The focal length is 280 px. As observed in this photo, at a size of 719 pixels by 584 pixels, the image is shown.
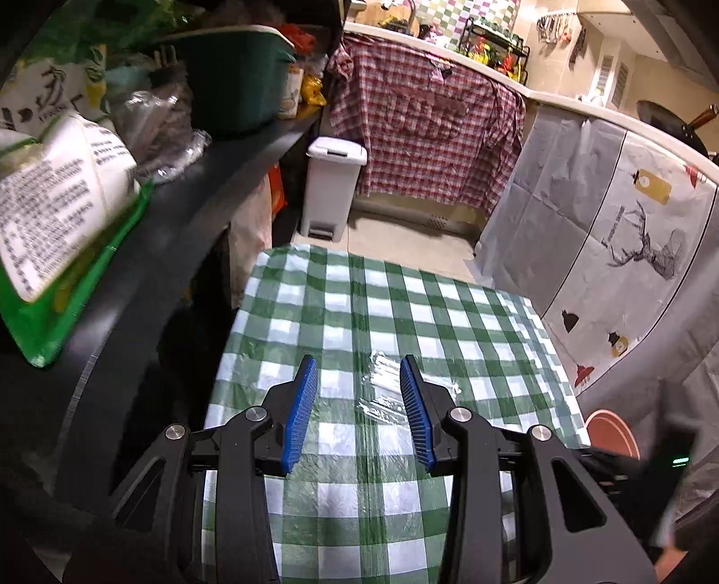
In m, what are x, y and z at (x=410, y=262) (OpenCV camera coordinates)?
(0.194, -0.116, 1.054)

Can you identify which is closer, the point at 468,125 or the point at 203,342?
the point at 203,342

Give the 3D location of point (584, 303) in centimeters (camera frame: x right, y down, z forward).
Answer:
(60.7, 2.8, 56.6)

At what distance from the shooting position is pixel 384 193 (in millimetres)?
1099

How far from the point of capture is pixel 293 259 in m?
0.378

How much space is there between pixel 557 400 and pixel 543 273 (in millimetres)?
585

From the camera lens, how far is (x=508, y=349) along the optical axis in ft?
1.160

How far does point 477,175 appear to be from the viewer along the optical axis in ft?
3.435

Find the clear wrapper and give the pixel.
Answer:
[387,387]

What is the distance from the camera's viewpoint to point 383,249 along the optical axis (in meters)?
1.073

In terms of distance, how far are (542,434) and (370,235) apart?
3.616 feet

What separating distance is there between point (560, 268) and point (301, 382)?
852mm

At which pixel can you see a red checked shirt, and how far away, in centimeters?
(427, 121), 89.9 centimeters

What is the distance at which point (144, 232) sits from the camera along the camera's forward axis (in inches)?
5.00

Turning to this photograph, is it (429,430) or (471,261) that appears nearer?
(429,430)

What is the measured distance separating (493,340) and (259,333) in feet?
1.016

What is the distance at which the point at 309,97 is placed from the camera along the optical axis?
0.789 metres

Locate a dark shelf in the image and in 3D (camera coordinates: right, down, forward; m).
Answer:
(216, 153), at (-0.156, -0.151, 0.243)

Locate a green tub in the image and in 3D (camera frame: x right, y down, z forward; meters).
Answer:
(238, 77), at (-0.150, -0.267, 0.240)

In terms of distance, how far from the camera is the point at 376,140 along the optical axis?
3.089 ft

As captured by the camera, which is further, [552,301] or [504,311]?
[552,301]

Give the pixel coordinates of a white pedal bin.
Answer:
(334, 184)
